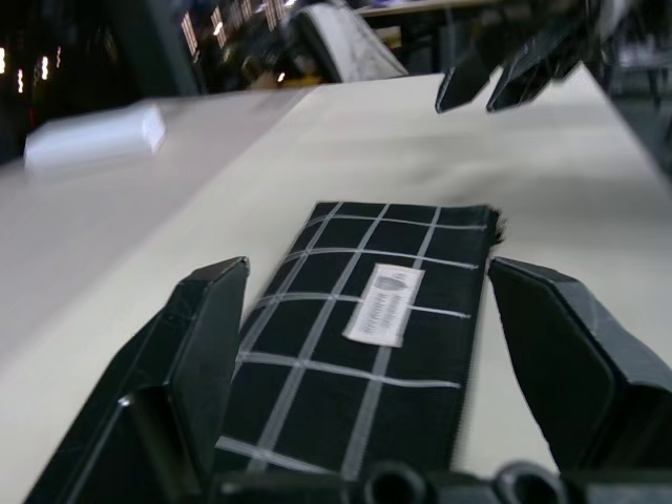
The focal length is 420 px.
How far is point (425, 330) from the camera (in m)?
0.195
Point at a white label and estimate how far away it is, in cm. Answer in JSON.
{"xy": [379, 319], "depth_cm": 20.3}
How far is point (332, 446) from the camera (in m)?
0.158
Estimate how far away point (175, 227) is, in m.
0.358
